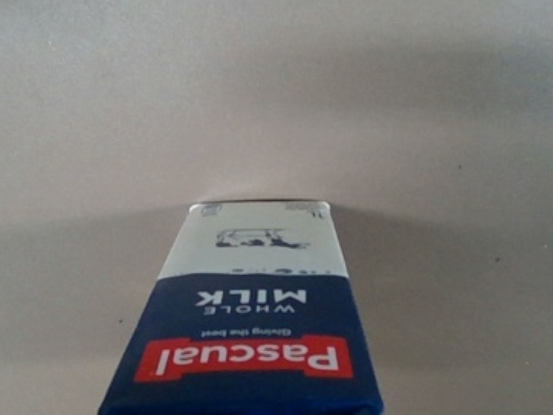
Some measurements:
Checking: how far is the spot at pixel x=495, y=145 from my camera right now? Estimated at 31 centimetres.
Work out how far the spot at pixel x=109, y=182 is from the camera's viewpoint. 31 centimetres or so.
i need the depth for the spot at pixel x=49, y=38 29 centimetres, roughly.
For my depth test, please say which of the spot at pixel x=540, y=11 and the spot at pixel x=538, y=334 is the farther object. The spot at pixel x=538, y=334 is the farther one.
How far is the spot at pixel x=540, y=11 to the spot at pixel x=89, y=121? Just about 23 centimetres.
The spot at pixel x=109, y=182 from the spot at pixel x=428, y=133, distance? It comes to 17 centimetres.
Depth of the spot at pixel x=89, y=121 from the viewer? The spot at pixel x=89, y=121 sits about 30 centimetres away.
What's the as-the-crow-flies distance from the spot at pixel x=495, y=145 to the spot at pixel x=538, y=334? Just about 12 centimetres.
